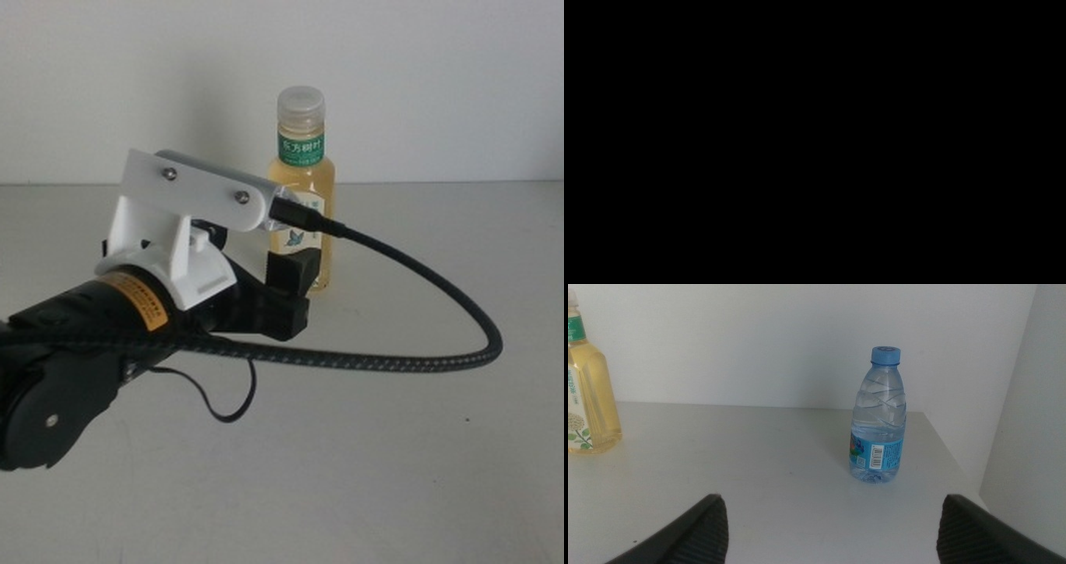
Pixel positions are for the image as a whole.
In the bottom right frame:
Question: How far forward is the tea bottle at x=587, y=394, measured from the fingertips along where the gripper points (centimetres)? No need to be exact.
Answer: Looks like 33 centimetres.

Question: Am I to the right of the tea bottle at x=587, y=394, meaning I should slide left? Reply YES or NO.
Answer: YES

